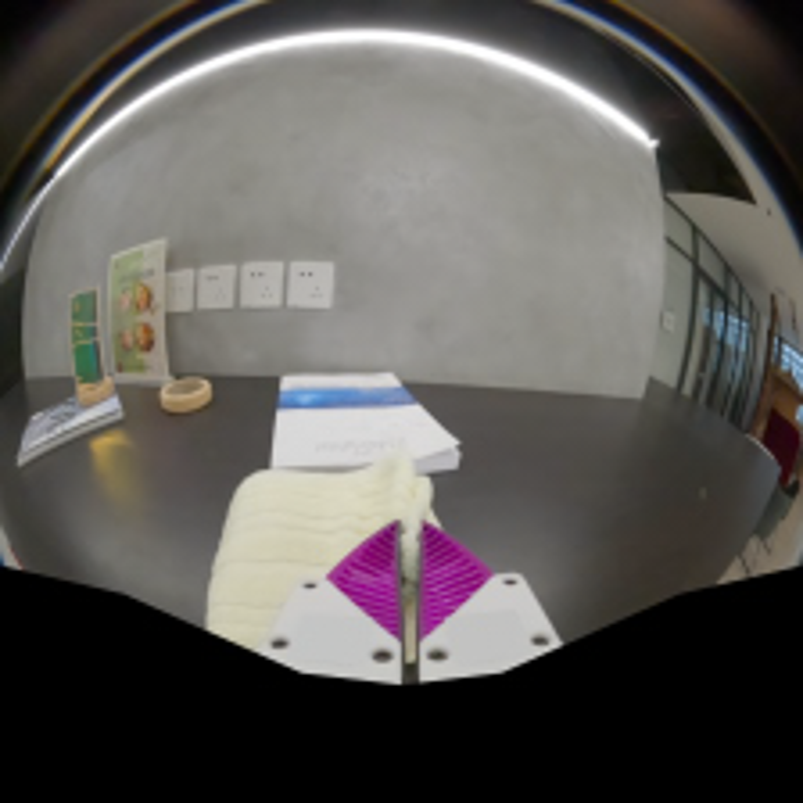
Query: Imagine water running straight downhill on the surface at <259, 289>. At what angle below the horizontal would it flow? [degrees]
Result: 89°.
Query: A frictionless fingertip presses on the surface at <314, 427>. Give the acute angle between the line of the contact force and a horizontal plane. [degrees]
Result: 88°.
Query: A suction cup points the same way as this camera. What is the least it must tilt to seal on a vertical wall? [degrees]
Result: 22°.
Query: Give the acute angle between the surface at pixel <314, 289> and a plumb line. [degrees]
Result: 1°.
